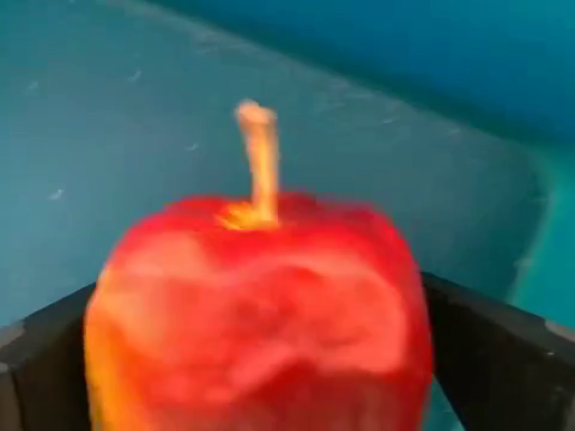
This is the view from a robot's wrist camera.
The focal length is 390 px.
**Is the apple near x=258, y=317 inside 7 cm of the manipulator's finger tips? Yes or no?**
yes

